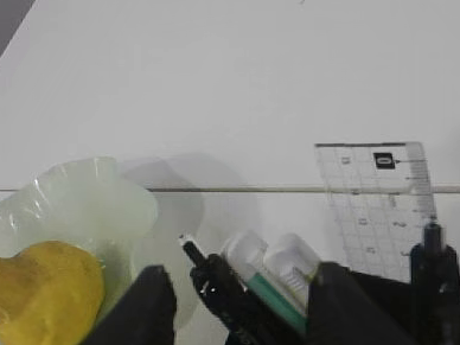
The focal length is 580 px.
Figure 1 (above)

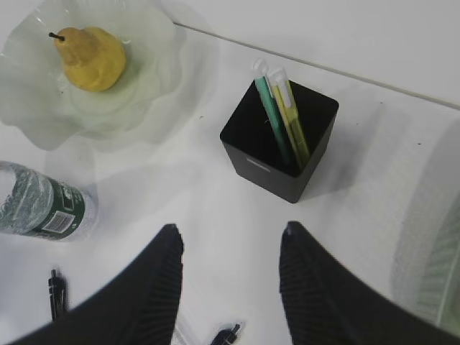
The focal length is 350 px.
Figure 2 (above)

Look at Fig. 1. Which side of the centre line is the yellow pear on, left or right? left
